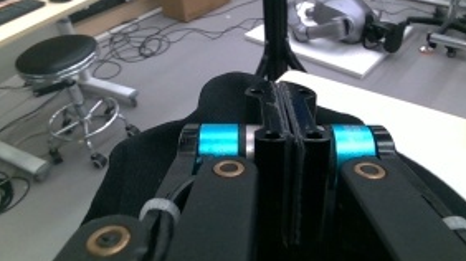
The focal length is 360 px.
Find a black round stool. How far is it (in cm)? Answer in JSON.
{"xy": [48, 65], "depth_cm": 134.1}
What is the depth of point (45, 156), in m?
1.633
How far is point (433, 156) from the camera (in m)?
0.631
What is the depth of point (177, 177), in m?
0.079
